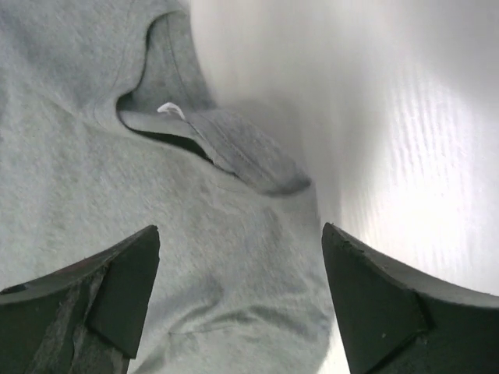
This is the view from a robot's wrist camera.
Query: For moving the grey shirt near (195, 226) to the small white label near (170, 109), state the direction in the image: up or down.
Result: up
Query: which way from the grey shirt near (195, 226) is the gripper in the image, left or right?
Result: right
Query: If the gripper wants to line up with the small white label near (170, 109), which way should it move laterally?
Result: left
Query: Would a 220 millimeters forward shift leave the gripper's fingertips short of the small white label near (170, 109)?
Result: No.
